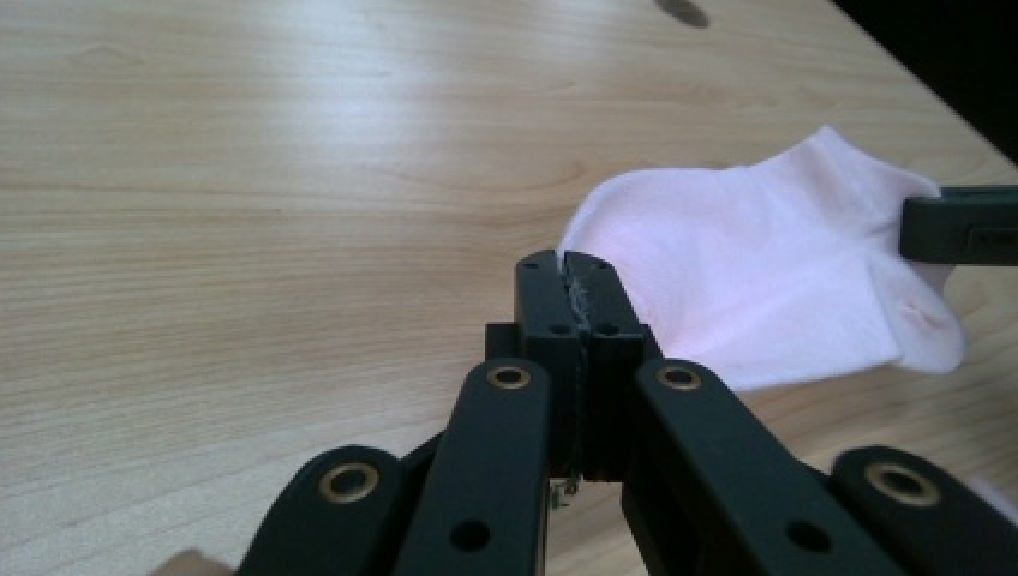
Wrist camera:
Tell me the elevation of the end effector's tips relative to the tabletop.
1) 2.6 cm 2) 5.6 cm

2) 5.6 cm

